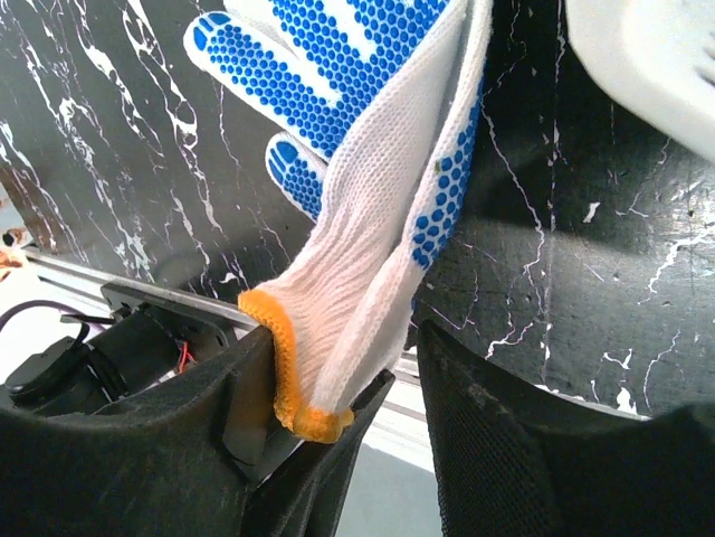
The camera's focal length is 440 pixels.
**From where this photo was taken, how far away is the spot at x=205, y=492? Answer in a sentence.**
The depth is 7.7 centimetres.

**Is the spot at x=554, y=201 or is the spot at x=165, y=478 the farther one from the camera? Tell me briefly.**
Farther: the spot at x=554, y=201

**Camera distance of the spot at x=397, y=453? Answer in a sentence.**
That's 30.0 centimetres.

